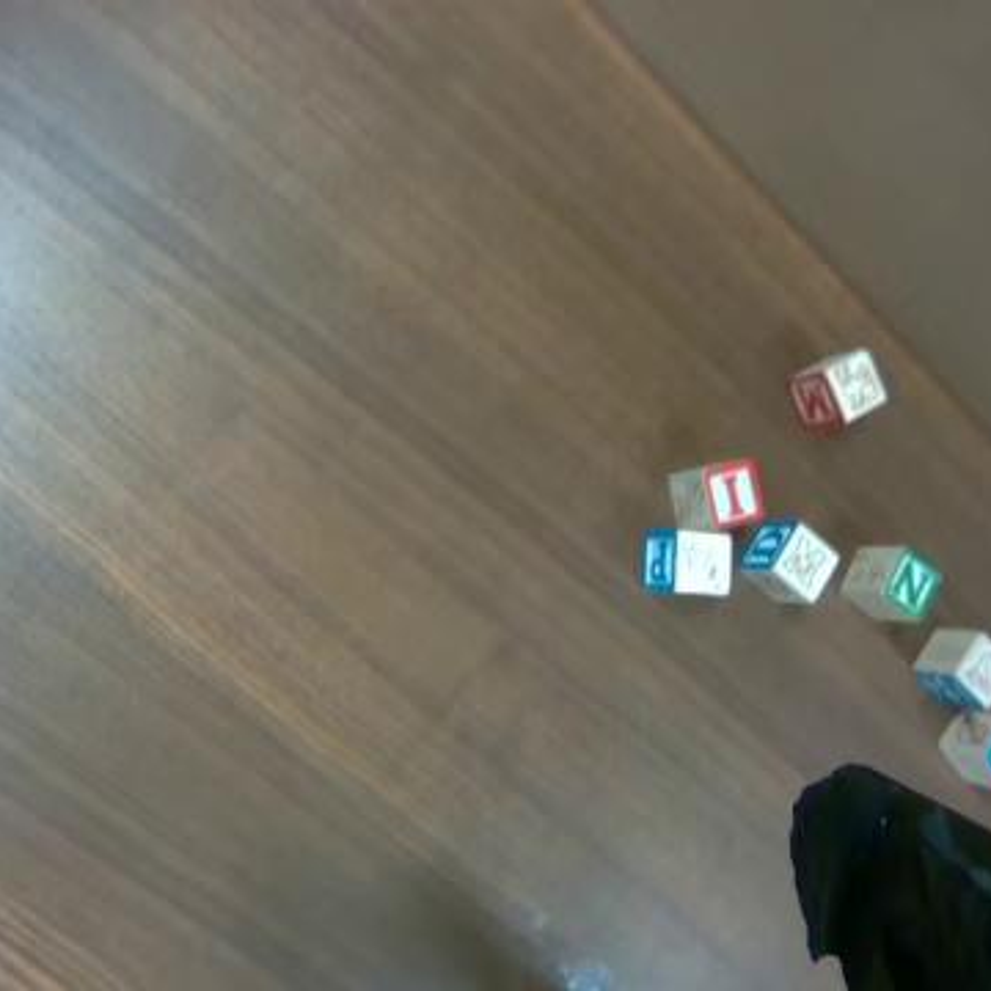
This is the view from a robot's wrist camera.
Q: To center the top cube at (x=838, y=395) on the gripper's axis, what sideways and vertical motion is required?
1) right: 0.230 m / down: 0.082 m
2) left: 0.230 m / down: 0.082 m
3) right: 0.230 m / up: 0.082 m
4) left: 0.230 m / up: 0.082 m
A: 1) right: 0.230 m / down: 0.082 m
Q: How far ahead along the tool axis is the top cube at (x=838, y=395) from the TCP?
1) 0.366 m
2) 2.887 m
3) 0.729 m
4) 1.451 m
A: 1) 0.366 m
